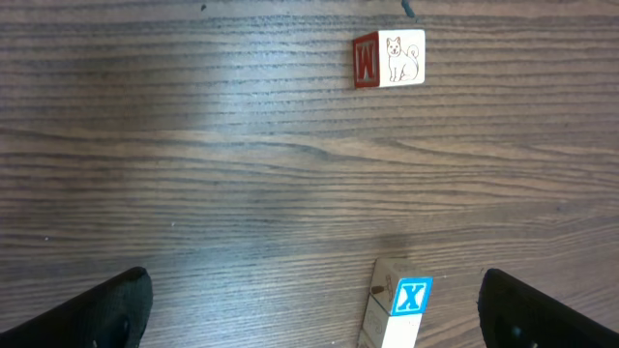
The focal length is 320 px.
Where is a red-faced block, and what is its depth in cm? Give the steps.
Position in the image: (366, 63)
Edges: (365, 36), (367, 86)
Span in the image = sqrt((367 - 365)^2 + (86 - 36)^2) = 50 px
Real span: about 2.8 cm
Depth = focal length * real span / span in the image = 320 * 2.8 / 50 = 17.9 cm
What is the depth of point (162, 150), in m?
0.17
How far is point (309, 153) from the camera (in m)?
0.20
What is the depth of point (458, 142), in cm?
24.2
